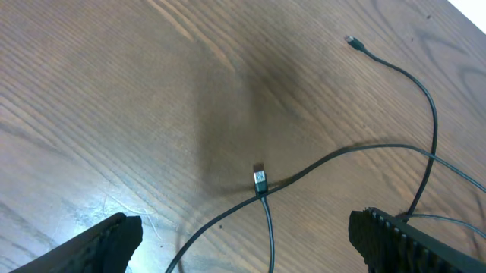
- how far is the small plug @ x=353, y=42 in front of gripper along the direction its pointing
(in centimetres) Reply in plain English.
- Around 30.5cm to go.
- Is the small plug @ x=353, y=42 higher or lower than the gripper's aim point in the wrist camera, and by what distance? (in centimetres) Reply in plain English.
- Should be 4.0cm up.
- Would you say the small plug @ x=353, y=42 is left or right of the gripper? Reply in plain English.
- Hmm, right.
